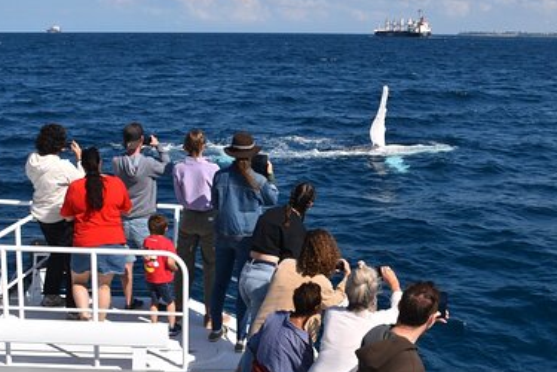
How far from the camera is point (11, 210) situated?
22656mm

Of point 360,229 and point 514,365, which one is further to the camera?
point 360,229

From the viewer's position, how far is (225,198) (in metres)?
7.38

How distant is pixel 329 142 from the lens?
135 feet

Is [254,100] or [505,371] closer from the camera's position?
[505,371]

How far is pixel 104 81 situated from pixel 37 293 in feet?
238

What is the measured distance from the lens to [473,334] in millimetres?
15055

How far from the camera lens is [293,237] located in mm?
6533

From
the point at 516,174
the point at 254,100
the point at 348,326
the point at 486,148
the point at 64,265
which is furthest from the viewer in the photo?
the point at 254,100

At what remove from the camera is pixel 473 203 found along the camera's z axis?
89.1 feet

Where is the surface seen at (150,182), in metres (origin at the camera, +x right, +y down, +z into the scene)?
(-1.34, -0.04, 8.73)

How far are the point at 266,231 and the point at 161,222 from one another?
212 centimetres

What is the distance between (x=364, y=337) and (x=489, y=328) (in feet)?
36.5

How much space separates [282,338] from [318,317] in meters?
0.31

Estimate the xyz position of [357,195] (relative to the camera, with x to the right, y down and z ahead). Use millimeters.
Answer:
(2807, 344, 28311)

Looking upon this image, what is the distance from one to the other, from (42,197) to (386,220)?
16.9 meters

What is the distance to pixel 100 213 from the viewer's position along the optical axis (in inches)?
309

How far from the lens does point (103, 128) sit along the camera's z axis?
145ft

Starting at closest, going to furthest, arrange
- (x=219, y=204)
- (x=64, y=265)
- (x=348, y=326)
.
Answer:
(x=348, y=326)
(x=219, y=204)
(x=64, y=265)

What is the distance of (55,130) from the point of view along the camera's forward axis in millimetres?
8255

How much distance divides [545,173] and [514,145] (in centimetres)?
839

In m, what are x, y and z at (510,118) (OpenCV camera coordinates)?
(15.76, -4.61, 53.05)

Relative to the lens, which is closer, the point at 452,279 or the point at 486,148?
the point at 452,279
